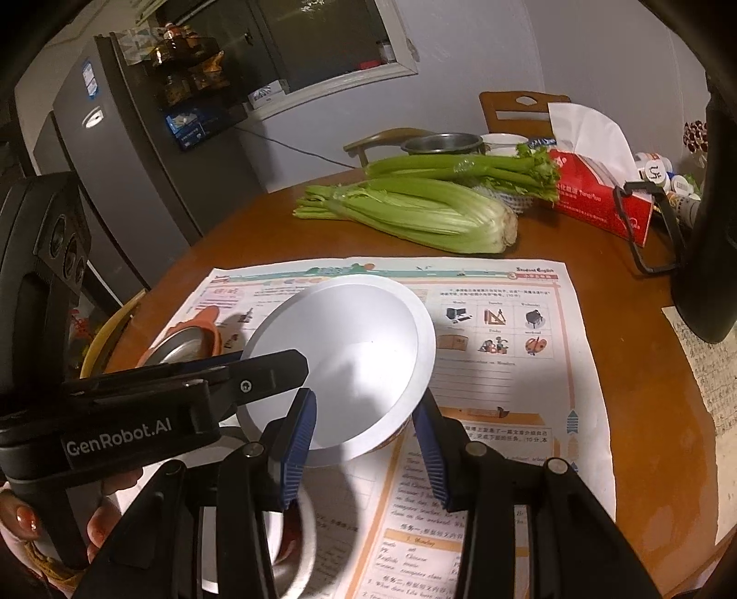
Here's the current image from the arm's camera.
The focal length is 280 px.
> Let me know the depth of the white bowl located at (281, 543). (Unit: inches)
4.3
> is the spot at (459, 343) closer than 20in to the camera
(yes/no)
Yes.
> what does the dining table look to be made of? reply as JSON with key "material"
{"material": "wood"}
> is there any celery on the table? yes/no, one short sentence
Yes, there is celery on the table.
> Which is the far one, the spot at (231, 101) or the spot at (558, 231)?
spot at (231, 101)
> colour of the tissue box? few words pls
mostly red
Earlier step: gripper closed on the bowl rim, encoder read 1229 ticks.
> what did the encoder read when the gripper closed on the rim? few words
1229 ticks
